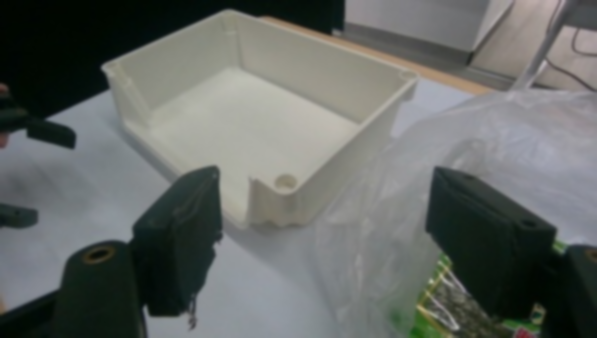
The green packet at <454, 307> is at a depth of two hundred seven millimetres.
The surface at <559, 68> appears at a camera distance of one thousand four hundred ninety-eight millimetres.
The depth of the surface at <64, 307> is fifty millimetres.
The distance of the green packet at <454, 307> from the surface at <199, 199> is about two hundred three millimetres.
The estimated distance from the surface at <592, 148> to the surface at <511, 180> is sixty-seven millimetres.
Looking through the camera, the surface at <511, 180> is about two hundred eighty-seven millimetres away.
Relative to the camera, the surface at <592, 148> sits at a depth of two hundred twenty-nine millimetres.
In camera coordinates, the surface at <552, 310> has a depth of sixty-three millimetres.
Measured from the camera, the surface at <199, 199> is eighty millimetres away.
